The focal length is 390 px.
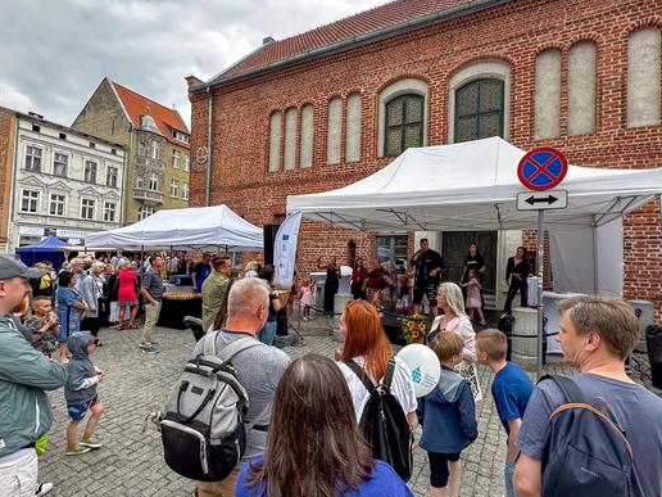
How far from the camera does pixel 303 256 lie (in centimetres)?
1383

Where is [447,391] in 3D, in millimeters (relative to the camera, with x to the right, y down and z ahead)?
(776, 948, 2602)

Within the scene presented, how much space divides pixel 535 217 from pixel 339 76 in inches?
335

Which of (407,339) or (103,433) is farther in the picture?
(407,339)

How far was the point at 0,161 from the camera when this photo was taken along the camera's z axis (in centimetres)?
2735

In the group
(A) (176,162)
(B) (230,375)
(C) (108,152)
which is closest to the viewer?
(B) (230,375)

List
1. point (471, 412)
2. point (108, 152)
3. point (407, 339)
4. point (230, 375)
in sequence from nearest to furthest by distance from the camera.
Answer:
point (230, 375) < point (471, 412) < point (407, 339) < point (108, 152)

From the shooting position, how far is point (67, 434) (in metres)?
4.10

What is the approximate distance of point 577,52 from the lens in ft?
31.9

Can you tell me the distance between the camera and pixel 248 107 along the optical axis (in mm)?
15629

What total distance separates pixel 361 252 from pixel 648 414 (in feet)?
37.4

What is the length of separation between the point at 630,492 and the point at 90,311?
8388mm

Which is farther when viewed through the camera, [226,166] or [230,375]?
[226,166]

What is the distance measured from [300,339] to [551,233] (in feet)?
21.0

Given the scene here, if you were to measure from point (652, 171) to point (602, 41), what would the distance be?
6.14 metres

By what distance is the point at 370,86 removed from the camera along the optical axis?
1281cm

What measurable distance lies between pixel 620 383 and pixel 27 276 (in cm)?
285

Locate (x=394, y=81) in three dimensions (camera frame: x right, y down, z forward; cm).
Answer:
(203, -530, 1245)

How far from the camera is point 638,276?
863cm

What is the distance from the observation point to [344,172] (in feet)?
42.9

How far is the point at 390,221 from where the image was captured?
31.6 ft

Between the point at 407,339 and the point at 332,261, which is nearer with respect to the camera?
the point at 407,339

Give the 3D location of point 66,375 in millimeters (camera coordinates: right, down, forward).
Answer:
(-1408, 676, 2127)
